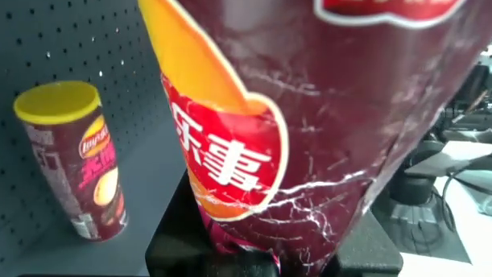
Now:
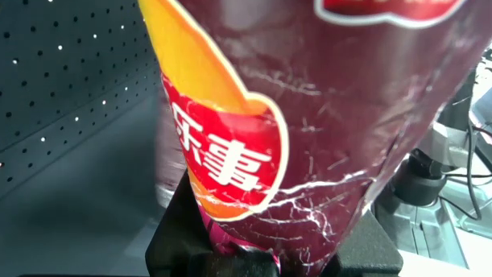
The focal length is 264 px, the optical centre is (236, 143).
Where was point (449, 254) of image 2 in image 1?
[450, 251]
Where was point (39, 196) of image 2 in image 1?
[49, 251]
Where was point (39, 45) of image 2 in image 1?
hidden
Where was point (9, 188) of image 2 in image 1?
[22, 247]
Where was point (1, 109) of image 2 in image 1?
[7, 182]
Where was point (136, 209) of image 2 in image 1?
[137, 250]
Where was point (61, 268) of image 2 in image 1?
out of view
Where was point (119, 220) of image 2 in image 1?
[123, 262]
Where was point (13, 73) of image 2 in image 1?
[13, 150]
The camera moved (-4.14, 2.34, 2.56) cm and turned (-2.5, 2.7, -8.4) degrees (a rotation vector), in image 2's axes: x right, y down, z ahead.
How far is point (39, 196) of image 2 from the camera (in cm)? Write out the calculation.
Same point in image 1: (49, 251)
Lens distortion: small
Without the rotation = (49, 251) rotated by (2.5, -2.7, 8.4) degrees = (19, 212)
Shift in x = 19 - 39 = -20 px
Pixels from centre = 19 - 236 = -217 px
Depth = (focal length * move right - pixels from centre * move ahead) / shift = (264 * (-4.14) - (-217) * 2.56) / (-20) = (-1092.96 - (-555.52)) / (-20) = -537.44 / (-20) = 26.9 cm
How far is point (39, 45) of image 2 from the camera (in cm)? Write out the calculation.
Same point in image 1: hidden, so can't triangulate
Estimated depth ~ 23.9 cm
